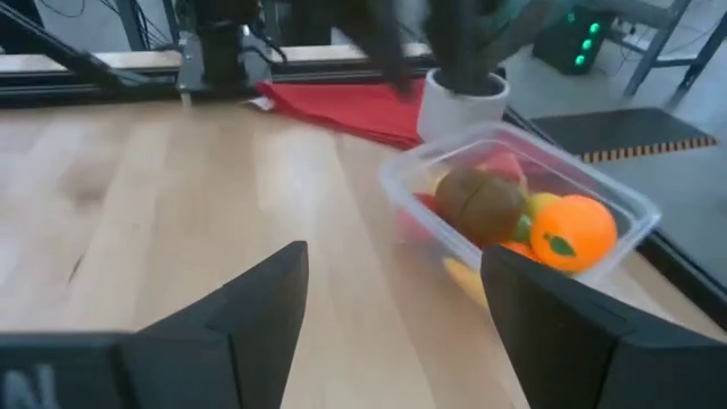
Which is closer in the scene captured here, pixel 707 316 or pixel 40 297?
pixel 40 297

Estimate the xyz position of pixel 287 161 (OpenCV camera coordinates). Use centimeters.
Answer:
(-8.4, -4.3, 41.7)

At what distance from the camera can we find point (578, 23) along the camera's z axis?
278.7 centimetres

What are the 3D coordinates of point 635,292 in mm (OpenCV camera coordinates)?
(232, 78, 310)

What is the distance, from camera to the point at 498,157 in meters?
0.379

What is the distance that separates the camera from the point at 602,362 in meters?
0.062

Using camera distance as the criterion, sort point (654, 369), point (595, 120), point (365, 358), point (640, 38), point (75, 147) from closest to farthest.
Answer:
point (654, 369), point (365, 358), point (75, 147), point (595, 120), point (640, 38)

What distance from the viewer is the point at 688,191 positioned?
185.7cm

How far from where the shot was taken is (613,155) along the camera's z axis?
2048 millimetres

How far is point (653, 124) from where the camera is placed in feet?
7.771

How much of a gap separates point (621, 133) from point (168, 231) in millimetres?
2651

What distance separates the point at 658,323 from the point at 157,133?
49.4cm

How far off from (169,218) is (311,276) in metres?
0.148

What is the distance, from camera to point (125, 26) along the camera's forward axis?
1523 mm

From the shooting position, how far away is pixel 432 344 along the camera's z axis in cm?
26.4

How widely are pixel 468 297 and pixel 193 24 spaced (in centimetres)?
44.9

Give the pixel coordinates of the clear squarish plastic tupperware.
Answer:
(397, 186)

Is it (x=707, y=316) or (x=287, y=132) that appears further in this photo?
(x=287, y=132)
